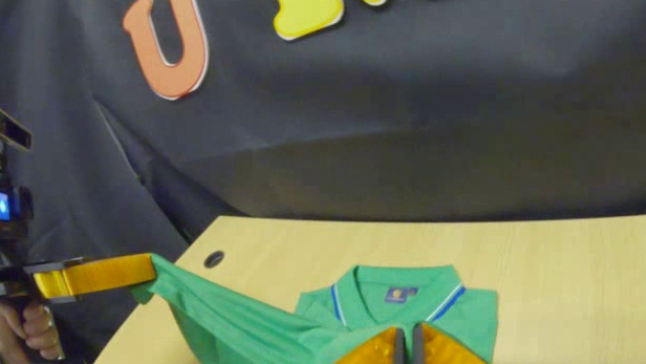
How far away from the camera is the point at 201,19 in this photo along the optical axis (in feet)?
1.385

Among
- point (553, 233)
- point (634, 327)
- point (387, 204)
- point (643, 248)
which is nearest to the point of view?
point (634, 327)

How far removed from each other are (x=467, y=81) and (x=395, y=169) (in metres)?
0.167

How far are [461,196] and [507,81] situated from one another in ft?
0.610

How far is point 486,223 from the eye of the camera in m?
0.408

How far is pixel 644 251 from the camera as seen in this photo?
242 millimetres

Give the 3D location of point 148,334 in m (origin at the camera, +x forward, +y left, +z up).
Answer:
(0.530, 0.363, -0.321)

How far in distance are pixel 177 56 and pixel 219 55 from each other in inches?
4.59

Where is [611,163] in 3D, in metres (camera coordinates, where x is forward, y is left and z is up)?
(0.262, -0.307, 0.025)

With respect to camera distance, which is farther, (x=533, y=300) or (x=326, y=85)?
(x=326, y=85)

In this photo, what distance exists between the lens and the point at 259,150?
0.528 meters

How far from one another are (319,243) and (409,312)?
0.734ft

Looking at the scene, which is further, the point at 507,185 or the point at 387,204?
the point at 387,204

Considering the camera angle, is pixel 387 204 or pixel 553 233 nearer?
pixel 553 233

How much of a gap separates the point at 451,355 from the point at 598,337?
0.853 ft

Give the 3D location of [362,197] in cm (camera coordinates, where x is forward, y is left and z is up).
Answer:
(49.4, -5.8, -2.7)

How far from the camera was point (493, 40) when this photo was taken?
0.255 metres

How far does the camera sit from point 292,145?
488 mm

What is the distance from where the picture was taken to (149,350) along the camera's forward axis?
0.485 meters

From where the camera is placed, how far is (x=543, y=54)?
23.5cm

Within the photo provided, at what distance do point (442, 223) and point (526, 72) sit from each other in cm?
27.0

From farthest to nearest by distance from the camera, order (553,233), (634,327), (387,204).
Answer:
1. (387,204)
2. (553,233)
3. (634,327)

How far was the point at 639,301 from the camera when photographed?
205 mm
